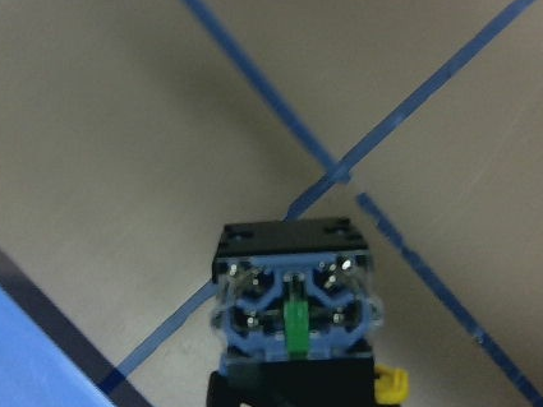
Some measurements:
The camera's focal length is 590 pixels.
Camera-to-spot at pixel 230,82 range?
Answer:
Approximately 37.8 cm.
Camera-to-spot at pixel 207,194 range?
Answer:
Approximately 38.5 cm.
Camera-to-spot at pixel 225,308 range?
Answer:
Approximately 12.9 cm.
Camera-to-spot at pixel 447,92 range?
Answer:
Approximately 39.0 cm.
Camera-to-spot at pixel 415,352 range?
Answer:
Approximately 40.9 cm.
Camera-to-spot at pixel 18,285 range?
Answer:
Approximately 38.0 cm.
